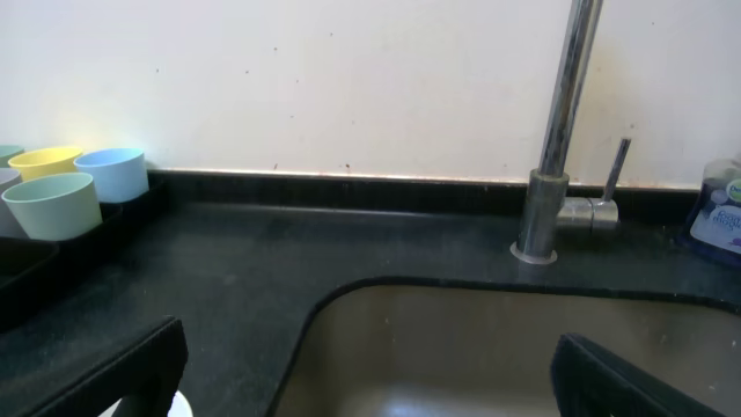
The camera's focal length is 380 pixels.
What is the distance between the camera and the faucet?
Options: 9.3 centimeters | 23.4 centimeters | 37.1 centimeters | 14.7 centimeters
37.1 centimeters
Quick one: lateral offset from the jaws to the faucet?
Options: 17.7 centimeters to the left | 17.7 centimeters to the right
17.7 centimeters to the right
